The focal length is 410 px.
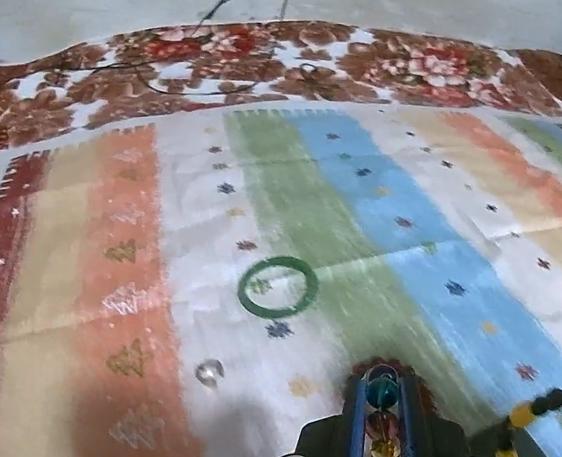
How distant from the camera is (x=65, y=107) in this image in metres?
0.730

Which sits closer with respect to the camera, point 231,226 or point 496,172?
point 231,226

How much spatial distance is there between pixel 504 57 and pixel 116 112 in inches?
40.88

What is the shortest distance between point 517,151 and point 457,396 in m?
0.590

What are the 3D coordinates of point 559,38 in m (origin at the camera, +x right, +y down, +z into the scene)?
(0.957, -0.760, 1.150)

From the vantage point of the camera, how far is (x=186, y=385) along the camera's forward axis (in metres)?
0.297

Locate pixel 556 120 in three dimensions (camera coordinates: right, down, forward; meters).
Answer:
(0.737, -0.335, 0.930)

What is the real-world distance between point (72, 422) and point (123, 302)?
126 mm

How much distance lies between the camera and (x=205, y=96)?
2.528ft

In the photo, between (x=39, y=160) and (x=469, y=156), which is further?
(x=469, y=156)

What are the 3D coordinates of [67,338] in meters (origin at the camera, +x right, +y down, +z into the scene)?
(-0.198, 0.088, 0.328)

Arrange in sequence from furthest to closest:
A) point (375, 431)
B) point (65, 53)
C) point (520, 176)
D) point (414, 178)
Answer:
point (65, 53) > point (520, 176) > point (414, 178) > point (375, 431)

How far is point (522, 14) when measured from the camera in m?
1.086

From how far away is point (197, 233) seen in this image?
17.59 inches

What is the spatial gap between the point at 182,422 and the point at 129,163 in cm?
40.4

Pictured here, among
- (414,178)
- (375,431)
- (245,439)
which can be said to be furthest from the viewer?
(414,178)

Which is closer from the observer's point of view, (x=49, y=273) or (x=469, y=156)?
(x=49, y=273)

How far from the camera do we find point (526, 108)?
37.50 inches

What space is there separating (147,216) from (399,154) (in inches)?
15.22

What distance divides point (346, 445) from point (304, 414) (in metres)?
0.216

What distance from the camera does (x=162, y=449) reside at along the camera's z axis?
24.9 cm

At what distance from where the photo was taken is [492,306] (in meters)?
0.371

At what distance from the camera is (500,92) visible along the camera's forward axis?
3.187 ft
